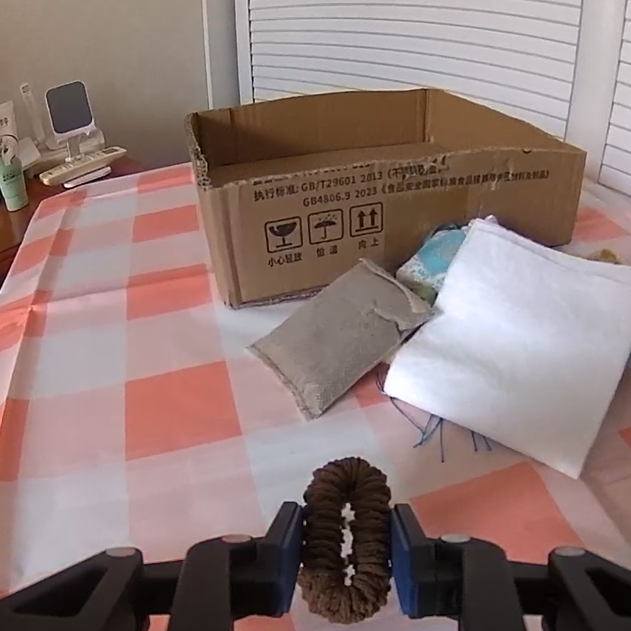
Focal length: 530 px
Imagine arms parked at each side of the frame. Which arm, left or right, would need to stretch less to reach the folded white cloth at (x=523, y=366)?

right

Say the folded white cloth at (x=523, y=366) is blown rightward. Does it drift toward the edge or the middle of the image?

the edge

